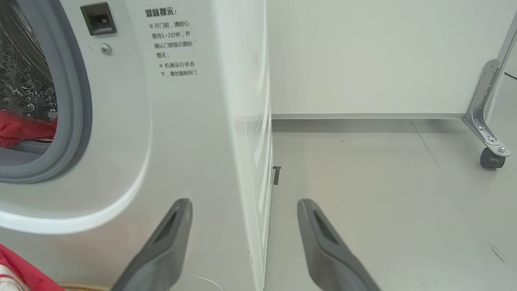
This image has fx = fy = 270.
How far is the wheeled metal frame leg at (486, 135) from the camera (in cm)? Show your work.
Physical span ~ 23.1 cm
Edge pixels: (480, 77), (490, 168)
Span in pixels = sqrt((490 - 480)**2 + (168 - 77)**2) = 92 px
Distance from the camera = focal length * physical span / span in pixels = 270 * 23.1 / 92 = 67.8 cm
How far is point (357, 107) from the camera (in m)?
0.768
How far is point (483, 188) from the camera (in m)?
0.609
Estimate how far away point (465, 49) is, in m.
0.618
